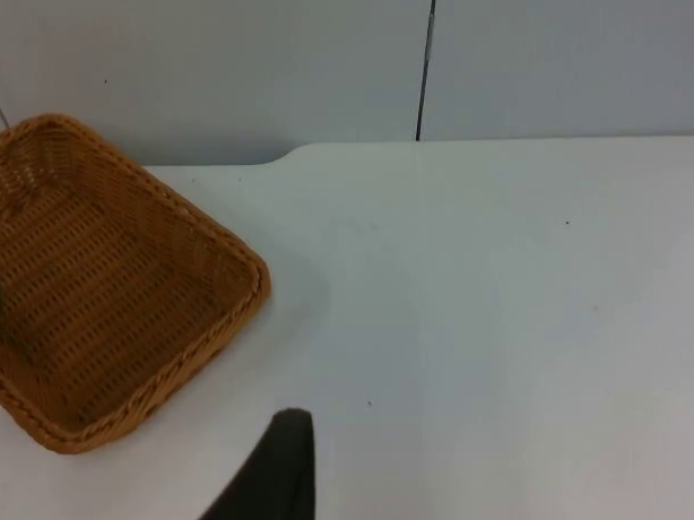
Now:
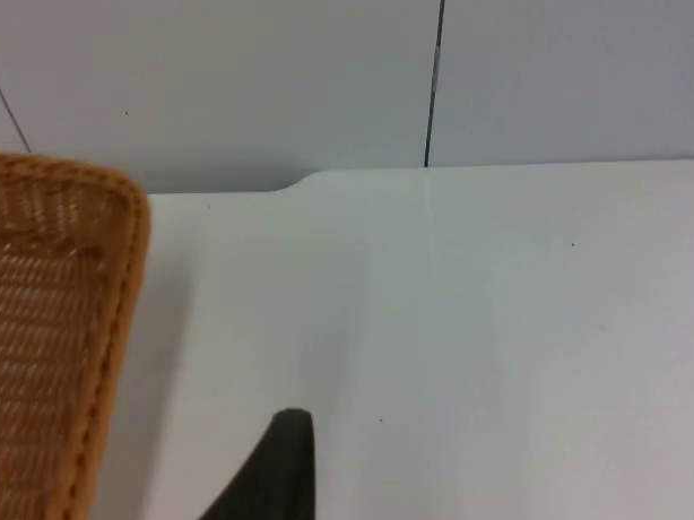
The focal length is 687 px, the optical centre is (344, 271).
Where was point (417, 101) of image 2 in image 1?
[410, 72]
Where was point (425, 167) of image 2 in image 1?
[418, 141]
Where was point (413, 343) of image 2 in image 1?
[404, 323]
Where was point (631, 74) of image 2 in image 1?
[631, 44]
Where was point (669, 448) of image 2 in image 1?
[664, 431]
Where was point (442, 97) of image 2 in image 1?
[436, 68]
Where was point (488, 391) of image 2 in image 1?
[481, 373]
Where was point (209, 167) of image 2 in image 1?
[194, 140]
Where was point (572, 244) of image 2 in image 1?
[568, 222]
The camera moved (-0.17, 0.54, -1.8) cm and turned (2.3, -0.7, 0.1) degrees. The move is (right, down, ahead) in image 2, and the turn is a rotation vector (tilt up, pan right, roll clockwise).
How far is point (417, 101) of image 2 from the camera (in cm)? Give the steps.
In image 1: (410, 72)
Lens distortion: small
With the camera's turn undone = (410, 72) rotated by (-2.3, 0.7, -0.1) degrees = (417, 101)
Parallax in x = 417 − 417 = 0 px, too small to triangulate
Depth ≈ 64.0 cm
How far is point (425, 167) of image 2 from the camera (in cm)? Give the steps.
In image 1: (418, 141)
Lens distortion: small
With the camera's turn undone = (418, 141) rotated by (-2.3, 0.7, -0.1) degrees = (426, 169)
Parallax in y = 169 − 167 = 2 px, too small to triangulate
Depth ≈ 71.3 cm
